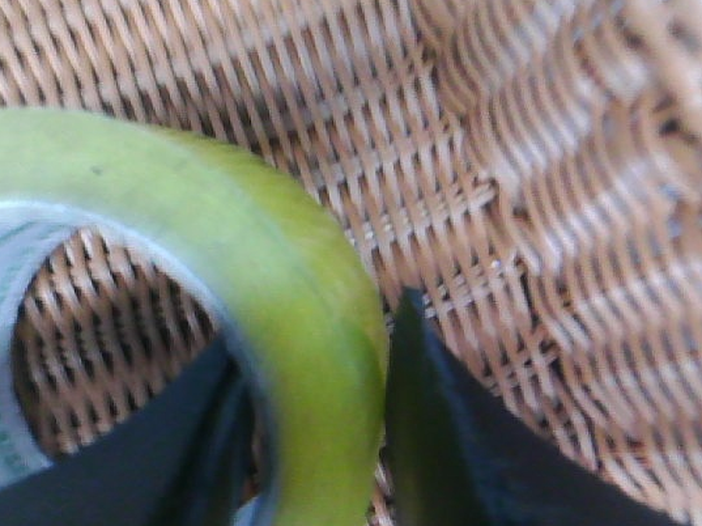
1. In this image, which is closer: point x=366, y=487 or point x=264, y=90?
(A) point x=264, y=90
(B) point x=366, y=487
(B)
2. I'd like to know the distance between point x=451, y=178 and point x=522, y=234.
0.024 meters
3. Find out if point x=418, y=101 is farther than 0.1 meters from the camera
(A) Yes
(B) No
(A)
